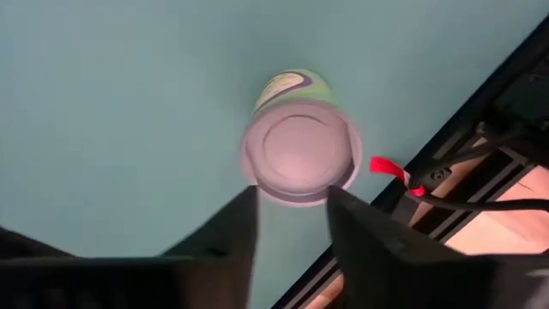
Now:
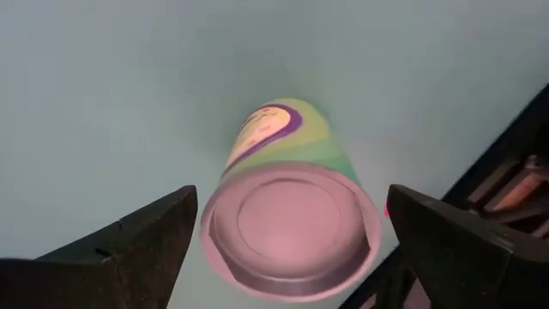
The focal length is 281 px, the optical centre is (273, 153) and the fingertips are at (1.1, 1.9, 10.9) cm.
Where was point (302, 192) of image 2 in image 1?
[309, 126]
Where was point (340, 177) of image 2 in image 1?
[336, 111]
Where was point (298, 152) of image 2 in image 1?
[309, 95]
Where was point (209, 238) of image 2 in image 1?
[245, 159]
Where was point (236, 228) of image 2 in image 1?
[262, 154]
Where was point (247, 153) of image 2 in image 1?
[273, 97]
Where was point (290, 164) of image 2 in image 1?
[302, 101]
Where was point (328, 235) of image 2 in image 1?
[327, 159]
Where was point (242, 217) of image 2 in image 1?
[266, 145]
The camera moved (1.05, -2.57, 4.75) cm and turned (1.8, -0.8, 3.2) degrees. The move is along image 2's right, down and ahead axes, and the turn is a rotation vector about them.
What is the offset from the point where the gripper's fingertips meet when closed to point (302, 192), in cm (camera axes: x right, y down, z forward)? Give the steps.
Match in image 1: (309, 126)
Lens distortion: small
With the camera's turn undone = (309, 126) rotated by (-1.8, 0.8, -3.2) degrees = (312, 133)
Parallax in y = 133 - 192 = -59 px
Pixels from centre = 133 - 153 = -20 px
Depth = (focal length · move down - pixels from centre · move ahead) / parallax = (281 · (-2.57) - (-20) · 4.75) / (-59) = (-722.17 - (-95)) / (-59) = -627.17 / (-59) = 10.6 cm
Right of the camera = (x - centre x) · depth / focal length = (302 - 273) · 10.6 / 281 = 1.1 cm
Down from the camera = (y - centre y) · depth / focal length = (192 - 153) · 10.6 / 281 = 1.5 cm
Offset = (right, down, depth) - fingertips = (1.1, 1.5, 10.6) - (1.1, 1.9, 10.9) = (0.0, -0.4, -0.3) cm
Would the fingertips close on that exact spot? yes
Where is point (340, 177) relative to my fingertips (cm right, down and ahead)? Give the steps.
Match in image 1: (336, 111)
Lens distortion: small
With the camera's turn undone = (336, 111) rotated by (-1.8, 0.8, -3.2) degrees = (338, 116)
Parallax in y = 116 - 177 = -61 px
Pixels from centre = 116 - 153 = -37 px
Depth = (focal length · move down - pixels from centre · move ahead) / parallax = (281 · (-2.57) - (-37) · 4.75) / (-61) = (-722.17 - (-175.75)) / (-61) = -546.42 / (-61) = 9.0 cm
Right of the camera = (x - centre x) · depth / focal length = (340 - 273) · 9.0 / 281 = 2.1 cm
Down from the camera = (y - centre y) · depth / focal length = (177 - 153) · 9.0 / 281 = 0.8 cm
Offset = (right, down, depth) - fingertips = (2.1, 0.8, 9.0) - (1.1, 1.9, 10.9) = (1.0, -1.1, -1.9) cm
Would the fingertips close on that exact spot? maybe
